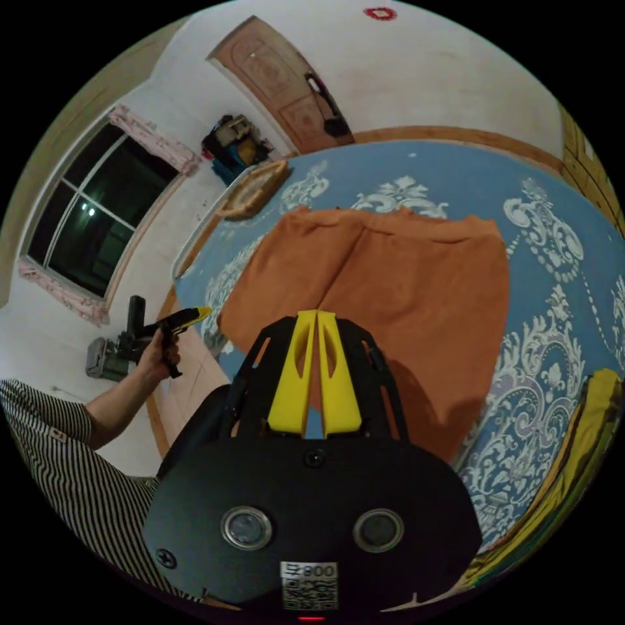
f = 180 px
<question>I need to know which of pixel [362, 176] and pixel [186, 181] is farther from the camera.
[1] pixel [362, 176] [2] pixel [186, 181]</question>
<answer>[2]</answer>
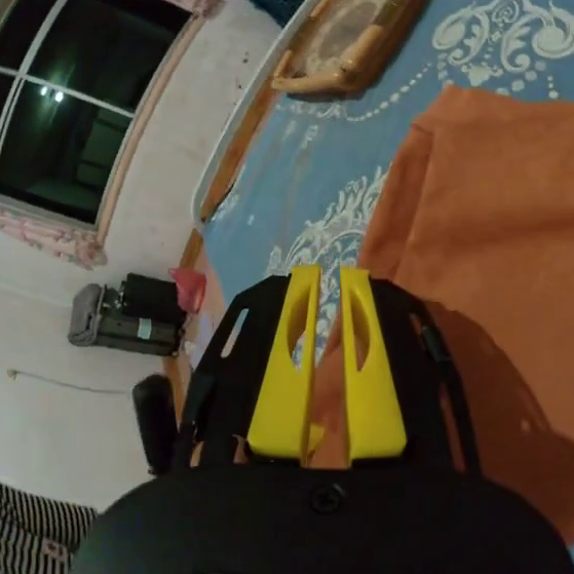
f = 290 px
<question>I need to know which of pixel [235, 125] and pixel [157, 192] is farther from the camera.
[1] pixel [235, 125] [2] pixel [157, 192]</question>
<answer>[2]</answer>
